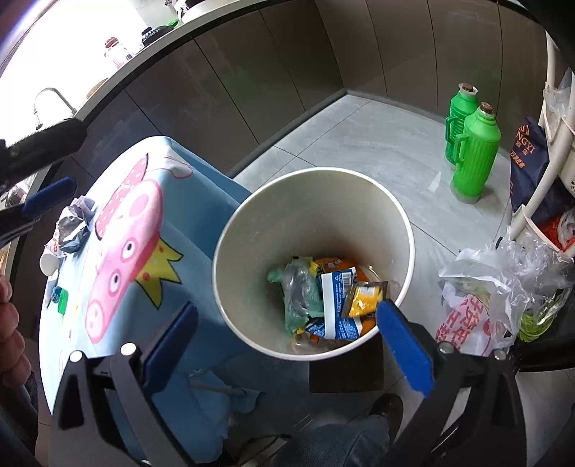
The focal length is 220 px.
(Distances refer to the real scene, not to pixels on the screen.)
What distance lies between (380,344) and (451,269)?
1.092 feet

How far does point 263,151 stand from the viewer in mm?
1106

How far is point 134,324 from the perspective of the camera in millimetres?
121

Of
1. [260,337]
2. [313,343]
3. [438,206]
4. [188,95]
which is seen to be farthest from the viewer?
[188,95]

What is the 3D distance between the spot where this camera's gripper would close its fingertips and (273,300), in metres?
0.20

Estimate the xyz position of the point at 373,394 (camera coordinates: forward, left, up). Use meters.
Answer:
(0.456, -0.230, -0.420)

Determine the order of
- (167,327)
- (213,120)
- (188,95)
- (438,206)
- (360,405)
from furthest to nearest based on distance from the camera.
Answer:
1. (213,120)
2. (188,95)
3. (438,206)
4. (360,405)
5. (167,327)

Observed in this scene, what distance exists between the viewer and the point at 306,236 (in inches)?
13.11

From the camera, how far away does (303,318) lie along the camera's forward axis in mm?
278

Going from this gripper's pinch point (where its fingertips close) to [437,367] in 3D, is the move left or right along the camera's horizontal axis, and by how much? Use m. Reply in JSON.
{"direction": "right", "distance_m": 0.053}

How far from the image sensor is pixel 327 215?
0.972 feet

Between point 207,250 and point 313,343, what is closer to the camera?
point 207,250

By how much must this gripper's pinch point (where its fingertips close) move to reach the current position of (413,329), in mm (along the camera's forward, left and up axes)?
(-53, -51, -1)

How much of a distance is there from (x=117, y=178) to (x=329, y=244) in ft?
1.21

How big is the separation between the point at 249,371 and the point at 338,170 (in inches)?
25.62

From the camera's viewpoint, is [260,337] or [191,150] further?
[191,150]

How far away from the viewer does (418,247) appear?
0.61 m

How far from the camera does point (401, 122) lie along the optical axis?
886 mm

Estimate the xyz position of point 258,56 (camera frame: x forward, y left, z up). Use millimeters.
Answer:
(748, 139, 837)

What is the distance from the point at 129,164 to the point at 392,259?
39.9 cm

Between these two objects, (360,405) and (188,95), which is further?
(188,95)

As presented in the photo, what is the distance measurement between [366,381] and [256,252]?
291mm

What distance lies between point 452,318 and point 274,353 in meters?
0.50

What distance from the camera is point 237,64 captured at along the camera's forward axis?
0.72 metres

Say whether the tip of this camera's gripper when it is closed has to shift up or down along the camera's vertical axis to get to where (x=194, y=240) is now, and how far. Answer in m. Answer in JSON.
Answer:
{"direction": "up", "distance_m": 0.035}

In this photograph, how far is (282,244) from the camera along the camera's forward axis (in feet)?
1.06

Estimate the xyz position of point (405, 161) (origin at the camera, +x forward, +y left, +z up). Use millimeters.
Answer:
(773, -476, 319)
